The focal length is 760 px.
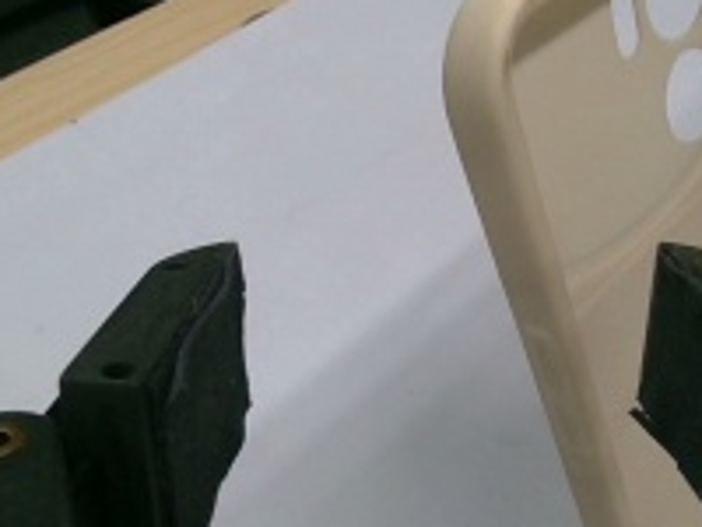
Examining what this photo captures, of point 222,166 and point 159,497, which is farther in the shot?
point 222,166

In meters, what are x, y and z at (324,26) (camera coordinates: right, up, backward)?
(-0.014, 0.134, -0.441)

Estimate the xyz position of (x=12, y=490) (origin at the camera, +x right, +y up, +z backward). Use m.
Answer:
(-0.029, -0.019, -0.066)

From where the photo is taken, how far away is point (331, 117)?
0.386 meters

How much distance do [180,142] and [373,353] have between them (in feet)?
0.527

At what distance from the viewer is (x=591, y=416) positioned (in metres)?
0.125

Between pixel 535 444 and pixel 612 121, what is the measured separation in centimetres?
15.3

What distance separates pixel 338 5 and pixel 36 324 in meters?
0.256

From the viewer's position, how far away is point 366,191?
0.348 metres

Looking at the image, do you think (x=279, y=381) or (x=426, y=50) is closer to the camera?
(x=279, y=381)

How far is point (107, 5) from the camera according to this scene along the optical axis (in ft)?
3.166

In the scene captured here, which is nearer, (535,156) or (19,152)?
(535,156)

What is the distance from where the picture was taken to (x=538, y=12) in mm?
119

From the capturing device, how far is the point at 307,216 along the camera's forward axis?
1.117 ft

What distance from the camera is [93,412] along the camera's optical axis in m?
0.074

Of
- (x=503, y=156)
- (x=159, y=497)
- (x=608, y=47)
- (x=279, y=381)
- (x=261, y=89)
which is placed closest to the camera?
(x=159, y=497)

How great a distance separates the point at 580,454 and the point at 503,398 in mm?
141

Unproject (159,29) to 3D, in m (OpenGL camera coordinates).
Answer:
(-0.118, 0.145, -0.491)

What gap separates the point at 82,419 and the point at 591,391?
0.082 meters

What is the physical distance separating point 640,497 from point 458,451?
0.106 metres

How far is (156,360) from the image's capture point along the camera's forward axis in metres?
0.077

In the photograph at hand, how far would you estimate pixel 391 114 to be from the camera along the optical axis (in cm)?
38.4

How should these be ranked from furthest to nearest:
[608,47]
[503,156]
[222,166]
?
[222,166] > [608,47] > [503,156]
